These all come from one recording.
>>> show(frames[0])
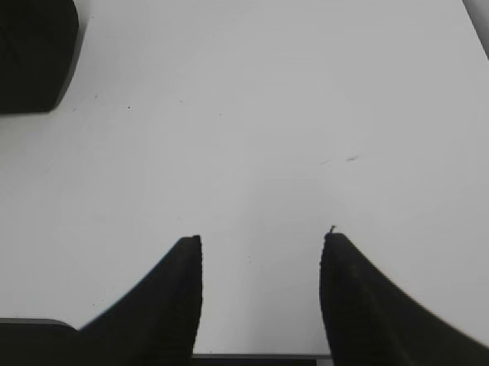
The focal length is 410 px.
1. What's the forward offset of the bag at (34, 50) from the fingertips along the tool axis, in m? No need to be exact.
around 0.32 metres
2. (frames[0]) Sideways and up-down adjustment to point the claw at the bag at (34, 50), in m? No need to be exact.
left by 0.21 metres / up by 0.03 metres
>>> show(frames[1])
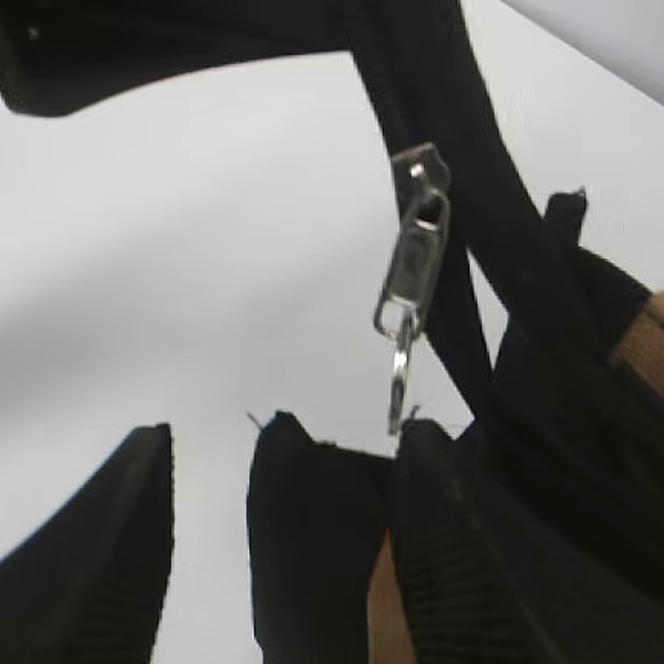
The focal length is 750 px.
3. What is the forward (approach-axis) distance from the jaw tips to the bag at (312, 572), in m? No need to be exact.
around 0.04 metres
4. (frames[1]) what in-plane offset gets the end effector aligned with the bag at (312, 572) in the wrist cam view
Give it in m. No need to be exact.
right by 0.01 metres / down by 0.05 metres
